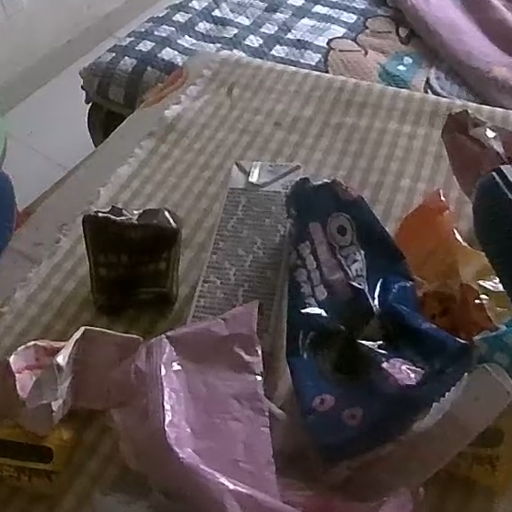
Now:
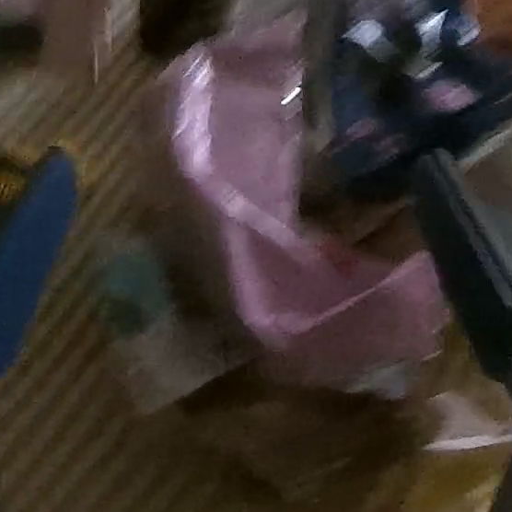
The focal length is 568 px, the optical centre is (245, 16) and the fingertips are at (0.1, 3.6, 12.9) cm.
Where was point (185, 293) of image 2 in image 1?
out of view
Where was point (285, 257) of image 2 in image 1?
out of view
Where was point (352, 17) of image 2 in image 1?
[303, 295]
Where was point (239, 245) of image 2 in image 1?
out of view
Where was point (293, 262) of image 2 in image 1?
out of view
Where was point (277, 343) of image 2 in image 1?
out of view
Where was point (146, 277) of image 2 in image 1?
out of view
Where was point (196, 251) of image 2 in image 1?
out of view
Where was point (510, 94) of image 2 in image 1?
[457, 363]
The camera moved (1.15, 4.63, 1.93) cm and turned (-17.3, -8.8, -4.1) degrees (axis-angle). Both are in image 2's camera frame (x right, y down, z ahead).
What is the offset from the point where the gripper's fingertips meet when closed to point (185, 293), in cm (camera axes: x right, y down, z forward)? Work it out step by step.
Match in image 1: out of view, so can't triangulate
Depth by eye ≈ 14.9 cm
Right of the camera ≈ -1.7 cm
Down from the camera ≈ 8.0 cm
From the fingertips = (right, down, depth) − fingertips = (-1.7, 8.0, 14.9) − (0.1, 3.6, 12.9) = (-1.8, 4.4, 2.0) cm
If I closed now, would that point be between the fingertips? no
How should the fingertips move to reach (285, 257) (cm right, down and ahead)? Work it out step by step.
Match in image 1: out of view, so can't triangulate
Depth by eye ≈ 13.9 cm
Right of the camera ≈ 1.1 cm
Down from the camera ≈ 6.3 cm
From the fingertips = (right, down, depth) − fingertips = (1.1, 6.3, 13.9) − (0.1, 3.6, 12.9) = (1.0, 2.7, 1.0) cm
If I closed now, would that point be between the fingertips? no
